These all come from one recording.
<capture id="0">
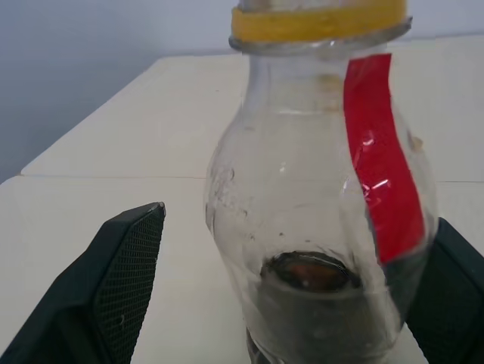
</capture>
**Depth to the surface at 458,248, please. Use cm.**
6.8cm

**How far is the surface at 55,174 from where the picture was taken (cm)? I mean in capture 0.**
31.8cm

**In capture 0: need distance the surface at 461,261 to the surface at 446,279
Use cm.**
0.5cm

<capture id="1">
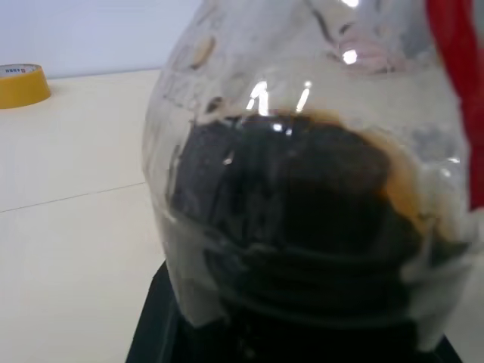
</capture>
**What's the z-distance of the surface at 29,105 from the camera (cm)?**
41.3cm

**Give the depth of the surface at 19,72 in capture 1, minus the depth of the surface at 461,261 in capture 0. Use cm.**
38.7cm

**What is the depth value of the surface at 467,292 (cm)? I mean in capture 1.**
11.7cm

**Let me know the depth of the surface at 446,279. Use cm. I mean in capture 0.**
6.7cm

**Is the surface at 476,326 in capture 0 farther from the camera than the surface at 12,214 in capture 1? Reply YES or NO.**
NO

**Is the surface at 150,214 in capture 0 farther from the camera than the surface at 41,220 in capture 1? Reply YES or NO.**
NO

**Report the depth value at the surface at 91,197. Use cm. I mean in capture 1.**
22.3cm

